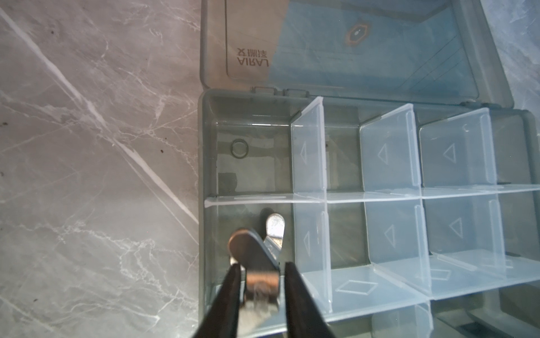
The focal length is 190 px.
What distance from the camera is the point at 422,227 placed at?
0.128 meters

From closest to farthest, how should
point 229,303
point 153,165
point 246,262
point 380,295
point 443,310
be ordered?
1. point 229,303
2. point 246,262
3. point 380,295
4. point 153,165
5. point 443,310

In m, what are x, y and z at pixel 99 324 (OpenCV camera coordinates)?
(-0.118, 0.108, 0.137)

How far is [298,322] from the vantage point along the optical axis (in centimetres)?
6.3

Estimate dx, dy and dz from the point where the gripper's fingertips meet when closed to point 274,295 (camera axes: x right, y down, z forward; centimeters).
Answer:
(0.6, 0.5, -0.7)

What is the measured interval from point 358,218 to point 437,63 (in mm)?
197

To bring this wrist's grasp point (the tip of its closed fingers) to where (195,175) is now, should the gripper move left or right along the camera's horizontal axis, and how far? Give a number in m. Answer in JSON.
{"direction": "left", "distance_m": 0.056}

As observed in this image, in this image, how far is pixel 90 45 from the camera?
15.1 cm

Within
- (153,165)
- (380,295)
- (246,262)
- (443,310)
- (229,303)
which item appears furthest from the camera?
(443,310)

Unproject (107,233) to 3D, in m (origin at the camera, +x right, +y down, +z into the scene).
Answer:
(-0.118, 0.048, 0.143)

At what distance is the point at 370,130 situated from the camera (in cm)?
17.4

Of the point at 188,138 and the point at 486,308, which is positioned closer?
the point at 188,138

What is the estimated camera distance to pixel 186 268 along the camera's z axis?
0.496 feet

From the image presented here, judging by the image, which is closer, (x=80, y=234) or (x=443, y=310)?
(x=80, y=234)

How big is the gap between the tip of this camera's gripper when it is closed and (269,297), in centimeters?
1.0

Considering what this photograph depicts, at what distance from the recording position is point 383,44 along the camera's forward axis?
207 millimetres

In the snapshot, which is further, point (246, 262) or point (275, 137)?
point (275, 137)

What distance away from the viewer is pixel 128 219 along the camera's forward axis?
146 mm

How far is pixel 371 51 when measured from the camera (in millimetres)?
203

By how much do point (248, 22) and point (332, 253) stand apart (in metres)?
0.216

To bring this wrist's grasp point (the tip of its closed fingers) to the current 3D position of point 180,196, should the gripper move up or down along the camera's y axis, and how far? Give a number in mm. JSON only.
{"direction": "up", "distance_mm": 27}

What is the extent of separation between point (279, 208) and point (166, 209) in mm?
93

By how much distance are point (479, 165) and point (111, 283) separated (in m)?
0.299

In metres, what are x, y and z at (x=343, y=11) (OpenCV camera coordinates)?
(0.085, -0.152, 0.200)

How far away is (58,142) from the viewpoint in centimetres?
14.1

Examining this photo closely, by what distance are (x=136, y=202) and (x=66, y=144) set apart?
0.212ft

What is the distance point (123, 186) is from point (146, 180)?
1.7cm
